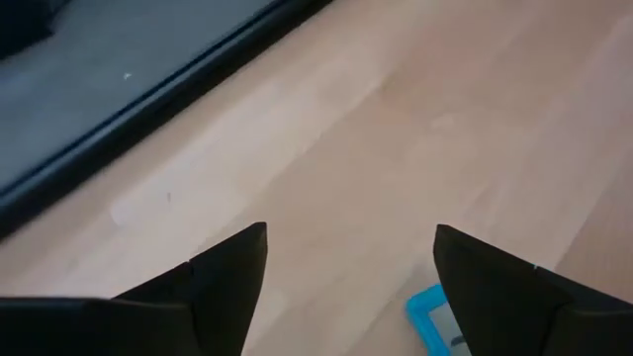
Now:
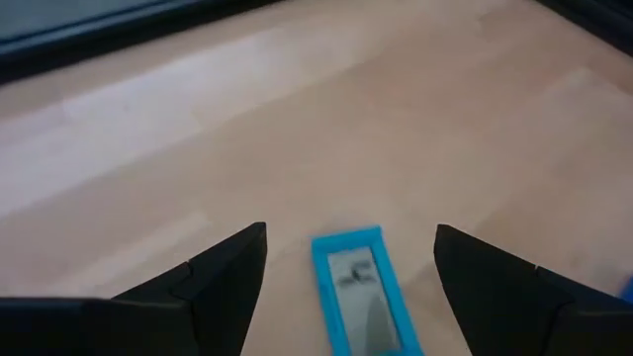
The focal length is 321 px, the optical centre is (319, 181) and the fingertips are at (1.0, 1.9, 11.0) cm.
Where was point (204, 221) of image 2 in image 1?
[286, 302]
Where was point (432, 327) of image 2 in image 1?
out of view
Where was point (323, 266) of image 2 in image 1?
[428, 328]
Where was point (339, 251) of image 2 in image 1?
[438, 307]
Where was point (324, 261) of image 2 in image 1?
[427, 322]
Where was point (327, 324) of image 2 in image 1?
out of view
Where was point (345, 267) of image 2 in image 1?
[453, 325]
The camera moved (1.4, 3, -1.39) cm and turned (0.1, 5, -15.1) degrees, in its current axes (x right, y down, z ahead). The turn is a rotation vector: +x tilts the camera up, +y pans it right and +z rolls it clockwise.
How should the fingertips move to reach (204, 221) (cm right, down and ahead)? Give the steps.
Match in image 1: (286, 302)
Lens distortion: small
Without the rotation = (286, 302) rotated by (-0.1, -5, 15.1) degrees = (226, 288)
Disparity in y = 288 - 221 = 67 px
Pixels from centre = 288 - 181 = 107 px
Depth = (focal length · move down - pixels from centre · move ahead) / disparity = (321 · 3 - 107 · (-1.39)) / 67 = (963 - (-148.73)) / 67 = 1111.73 / 67 = 16.6 cm
Right of the camera = (x - centre x) · depth / focal length = (204 - 319) · 16.6 / 321 = -5.9 cm
Down from the camera = (y - centre y) · depth / focal length = (221 - 181) · 16.6 / 321 = 2.1 cm
Offset = (right, down, depth) - fingertips = (-5.9, 2.1, 16.6) - (1.0, 1.9, 11.0) = (-6.9, 0.2, 5.6) cm
Between the fingers? no
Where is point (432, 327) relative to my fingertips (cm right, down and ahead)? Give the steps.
Match in image 1: out of view, so can't triangulate
Depth ≈ 14.9 cm
Right of the camera = (x - centre x) · depth / focal length = (432 - 319) · 14.9 / 321 = 5.2 cm
Down from the camera = (y - centre y) · depth / focal length = (327 - 181) · 14.9 / 321 = 6.8 cm
Offset = (right, down, depth) - fingertips = (5.2, 6.8, 14.9) - (1.0, 1.9, 11.0) = (4.2, 4.9, 3.9) cm
Between the fingers? no
